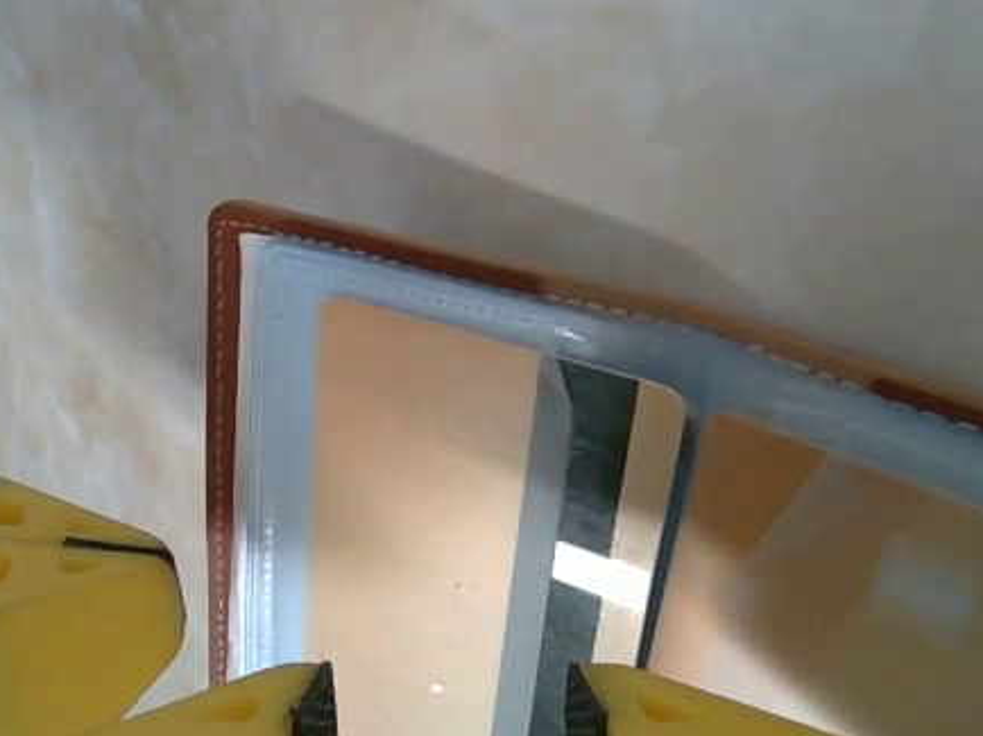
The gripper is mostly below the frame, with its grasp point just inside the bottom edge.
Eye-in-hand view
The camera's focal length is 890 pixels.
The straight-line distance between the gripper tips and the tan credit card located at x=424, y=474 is 3.9 centimeters.
